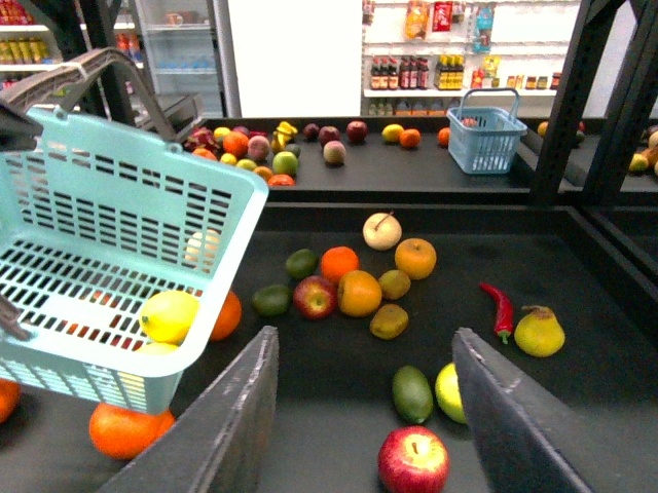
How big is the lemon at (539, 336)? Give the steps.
True size ≈ 8.6 cm
Edge pixels: (539, 305), (539, 357)
Size in pixels = 357 - 305 = 52 px
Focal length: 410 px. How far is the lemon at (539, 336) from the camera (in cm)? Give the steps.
Depth = focal length · true size / size in pixels = 410 · 8.6 / 52 = 67.8 cm
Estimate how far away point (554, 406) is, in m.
0.072
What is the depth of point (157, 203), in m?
0.543
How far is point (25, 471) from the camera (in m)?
0.518
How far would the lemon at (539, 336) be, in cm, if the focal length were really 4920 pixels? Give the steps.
Depth = focal length · true size / size in pixels = 4920 · 8.6 / 52 = 813.7 cm
